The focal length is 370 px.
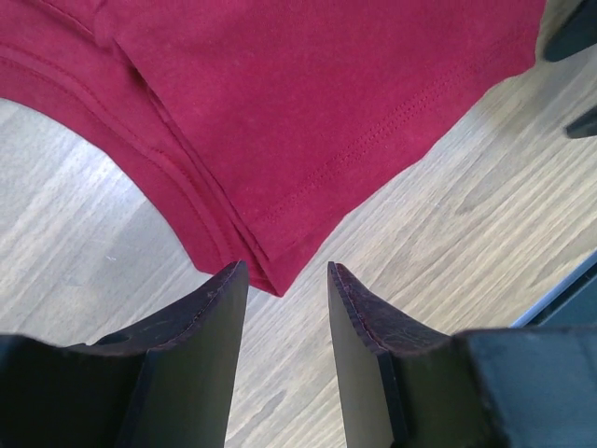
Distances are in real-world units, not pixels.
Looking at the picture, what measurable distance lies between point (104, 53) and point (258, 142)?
8.2 centimetres

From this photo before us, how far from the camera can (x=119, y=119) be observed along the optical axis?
17.6 cm

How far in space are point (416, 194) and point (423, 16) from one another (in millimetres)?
98

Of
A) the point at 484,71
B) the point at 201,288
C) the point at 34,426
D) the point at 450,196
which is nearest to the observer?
the point at 34,426

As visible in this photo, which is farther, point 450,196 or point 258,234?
point 450,196

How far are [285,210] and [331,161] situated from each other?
3.6cm

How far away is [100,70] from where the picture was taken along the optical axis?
0.171 m

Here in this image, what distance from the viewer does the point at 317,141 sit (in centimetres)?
19.0

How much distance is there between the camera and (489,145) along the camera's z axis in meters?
0.225

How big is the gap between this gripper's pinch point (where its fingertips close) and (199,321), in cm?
6.6

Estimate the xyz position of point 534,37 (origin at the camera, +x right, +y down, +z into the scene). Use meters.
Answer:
(0.122, -0.100, 0.189)

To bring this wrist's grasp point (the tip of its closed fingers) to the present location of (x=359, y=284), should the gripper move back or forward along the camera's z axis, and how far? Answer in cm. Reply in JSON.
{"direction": "back", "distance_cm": 3.2}

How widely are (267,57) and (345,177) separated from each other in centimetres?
7.1

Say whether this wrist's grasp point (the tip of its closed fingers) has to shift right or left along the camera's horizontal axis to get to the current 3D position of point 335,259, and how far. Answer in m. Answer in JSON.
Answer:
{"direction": "right", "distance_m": 0.028}

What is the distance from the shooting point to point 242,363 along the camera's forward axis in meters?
0.248

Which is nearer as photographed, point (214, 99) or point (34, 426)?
point (34, 426)

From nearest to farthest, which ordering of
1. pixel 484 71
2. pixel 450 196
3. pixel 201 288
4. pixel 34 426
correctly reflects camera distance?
pixel 34 426, pixel 201 288, pixel 484 71, pixel 450 196

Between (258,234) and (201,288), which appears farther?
(258,234)

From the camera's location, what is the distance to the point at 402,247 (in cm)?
23.9

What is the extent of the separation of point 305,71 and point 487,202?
14.7cm

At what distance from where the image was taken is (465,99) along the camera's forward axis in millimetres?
194

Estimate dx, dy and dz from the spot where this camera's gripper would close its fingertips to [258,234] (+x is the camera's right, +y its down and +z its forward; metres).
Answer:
(-0.017, -0.013, 0.050)

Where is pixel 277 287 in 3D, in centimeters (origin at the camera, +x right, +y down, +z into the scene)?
(-1.4, 3.3, 21.1)

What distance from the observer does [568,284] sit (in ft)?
0.919

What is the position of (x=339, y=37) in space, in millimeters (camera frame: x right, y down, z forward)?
(19, -93, 177)

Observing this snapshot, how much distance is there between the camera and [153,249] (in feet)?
0.688

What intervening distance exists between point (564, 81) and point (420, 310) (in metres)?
0.171
